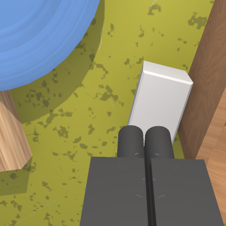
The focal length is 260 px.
<question>How far is the block at (160,98) from where the picture was taken?</question>
<answer>About 0.163 meters</answer>
<question>Depth reading at the point at (21,71)?</question>
<answer>About 0.189 meters</answer>
<question>Is it the case that the point at (216,61) lies farther from the camera than the point at (224,85)? Answer yes or no.</question>
<answer>Yes</answer>
